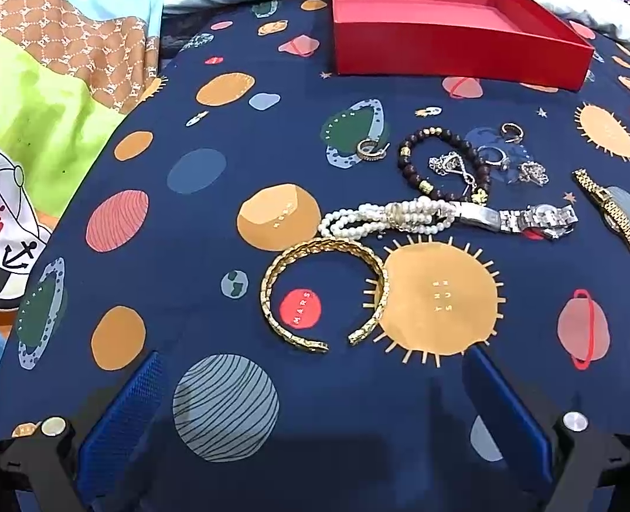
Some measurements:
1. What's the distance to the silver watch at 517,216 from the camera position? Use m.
0.179 m
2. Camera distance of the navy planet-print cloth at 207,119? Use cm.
25.7 cm
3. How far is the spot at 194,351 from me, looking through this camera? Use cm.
15.6 cm
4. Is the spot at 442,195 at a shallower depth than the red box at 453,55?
yes
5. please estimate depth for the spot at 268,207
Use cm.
20.1 cm
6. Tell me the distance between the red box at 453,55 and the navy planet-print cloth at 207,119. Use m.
0.206 m
